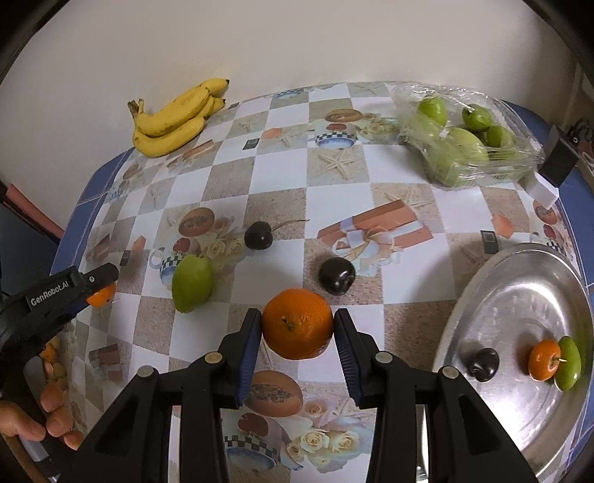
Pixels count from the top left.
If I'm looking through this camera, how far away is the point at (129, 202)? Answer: About 32.3 cm.
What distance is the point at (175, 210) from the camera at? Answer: About 27.3 cm.
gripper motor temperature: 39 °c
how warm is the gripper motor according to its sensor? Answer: the gripper motor is at 39 °c.
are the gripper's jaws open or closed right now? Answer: partly open
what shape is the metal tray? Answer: it's a rounded oval with a raised rim.
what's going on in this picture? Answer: a hand-held gripper is reaching over a table with a checkered cloth, where fruit is spread out near a shiny metal tray.
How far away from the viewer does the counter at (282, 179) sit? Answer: About 25.1 cm.
